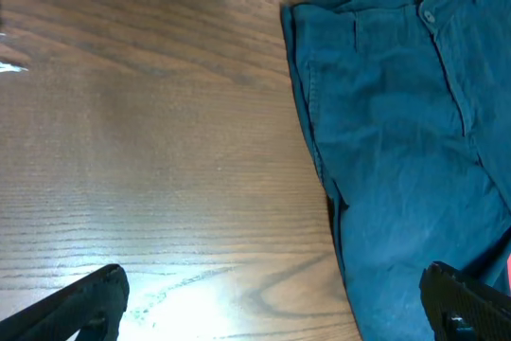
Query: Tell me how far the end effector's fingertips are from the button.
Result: 40.6 cm
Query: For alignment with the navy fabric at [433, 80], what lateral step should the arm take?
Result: right 19.8 cm
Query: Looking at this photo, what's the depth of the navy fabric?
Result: 38.2 cm
